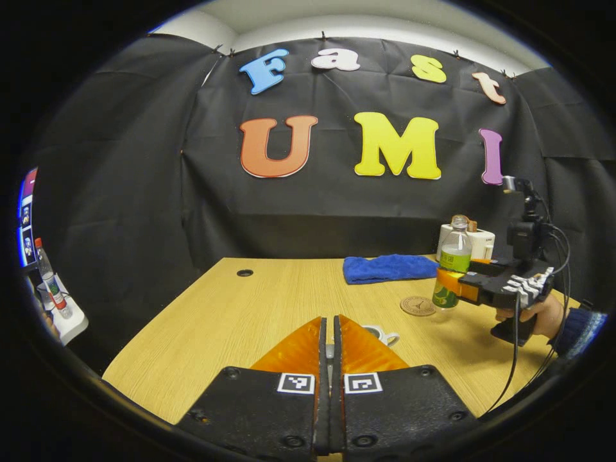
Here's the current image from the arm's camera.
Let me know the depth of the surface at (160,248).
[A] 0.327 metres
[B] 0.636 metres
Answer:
B
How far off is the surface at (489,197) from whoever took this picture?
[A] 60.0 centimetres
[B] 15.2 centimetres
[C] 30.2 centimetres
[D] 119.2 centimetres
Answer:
A
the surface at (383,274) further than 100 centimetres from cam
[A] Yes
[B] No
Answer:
B
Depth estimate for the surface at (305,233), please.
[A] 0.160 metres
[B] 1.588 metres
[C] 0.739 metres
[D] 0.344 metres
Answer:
C
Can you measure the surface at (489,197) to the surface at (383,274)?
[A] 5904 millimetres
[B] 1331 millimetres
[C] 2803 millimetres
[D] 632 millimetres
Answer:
D
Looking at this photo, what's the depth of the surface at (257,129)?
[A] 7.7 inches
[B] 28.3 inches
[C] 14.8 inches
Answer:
B
